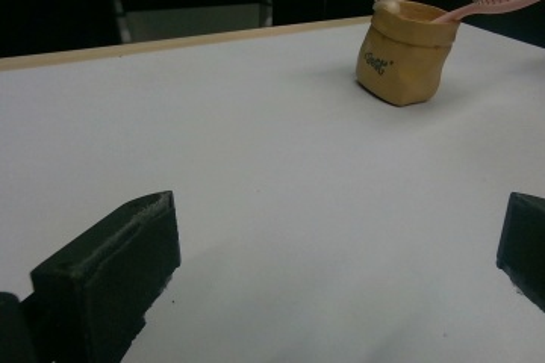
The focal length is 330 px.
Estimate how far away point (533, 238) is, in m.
0.073
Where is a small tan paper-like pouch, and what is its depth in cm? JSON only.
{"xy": [406, 49], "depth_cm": 28.2}
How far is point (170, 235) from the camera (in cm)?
8.0
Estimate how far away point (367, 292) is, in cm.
16.1
